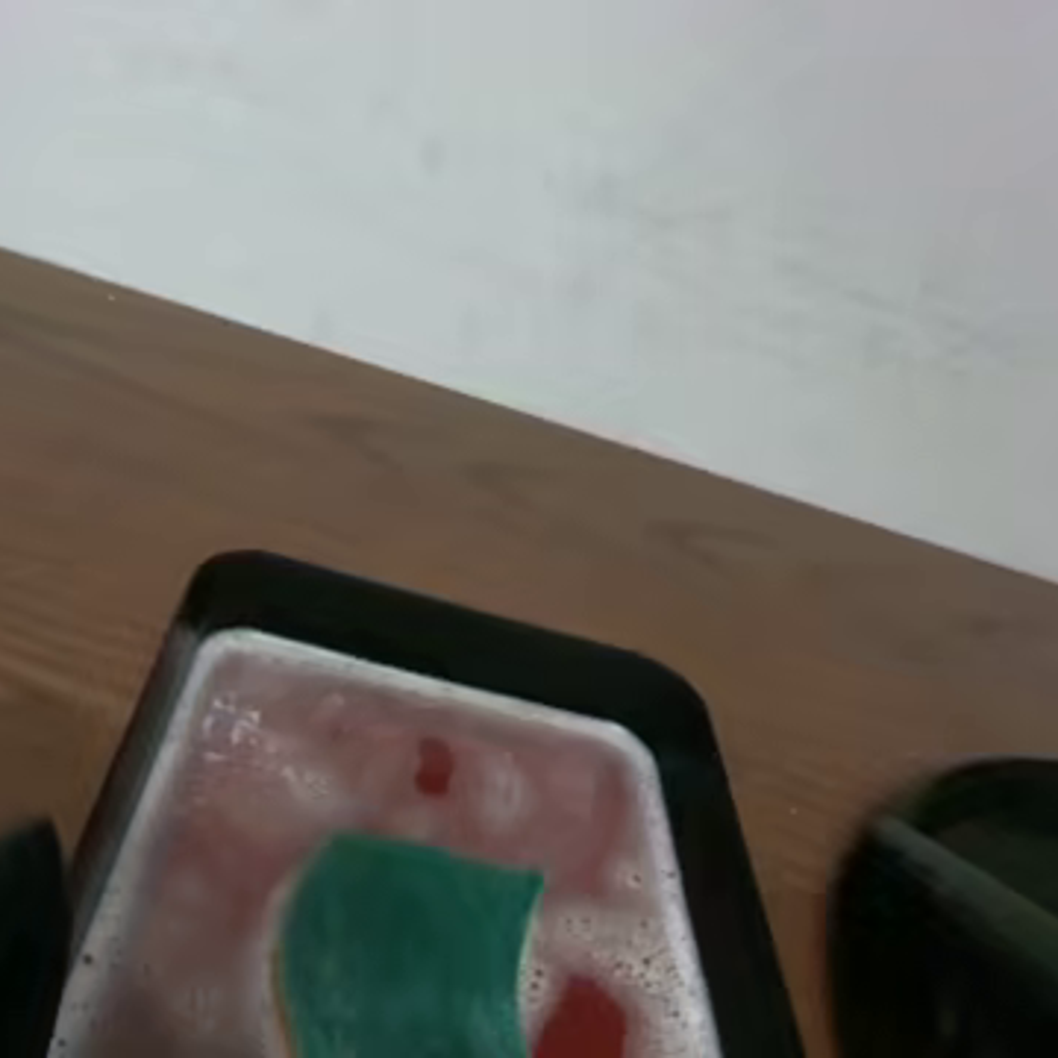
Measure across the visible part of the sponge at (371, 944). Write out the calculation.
True size ≈ 6.3 cm
Opposite edges: (280, 944), (524, 944)
Apparent size = 524 - 280 = 244 px
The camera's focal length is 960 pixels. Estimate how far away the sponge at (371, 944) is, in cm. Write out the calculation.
Depth = focal length * true size / apparent size = 960 * 6.3 / 244 = 24.8 cm
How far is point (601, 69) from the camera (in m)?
0.491
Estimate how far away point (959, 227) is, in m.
0.533
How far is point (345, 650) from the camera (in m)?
0.342
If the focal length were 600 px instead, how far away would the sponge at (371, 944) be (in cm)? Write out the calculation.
Depth = focal length * true size / apparent size = 600 * 6.3 / 244 = 15.5 cm
